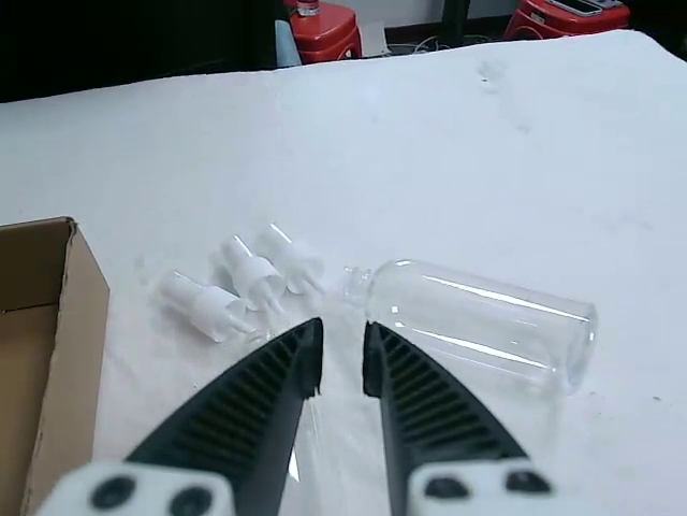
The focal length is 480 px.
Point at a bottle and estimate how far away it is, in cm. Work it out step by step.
Pixel: (505, 335)
Edges: (348, 300), (589, 360)
Span in the image = √((589 − 348)² + (360 − 300)²) = 248 px
Real span ≈ 11.6 cm
Depth = focal length × real span / span in the image = 480 × 11.6 / 248 = 22.5 cm
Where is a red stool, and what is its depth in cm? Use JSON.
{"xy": [538, 18], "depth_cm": 137.3}
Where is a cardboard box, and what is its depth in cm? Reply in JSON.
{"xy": [54, 424], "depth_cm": 16.3}
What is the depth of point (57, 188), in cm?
32.4
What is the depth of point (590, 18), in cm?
131.4
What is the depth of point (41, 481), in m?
0.144
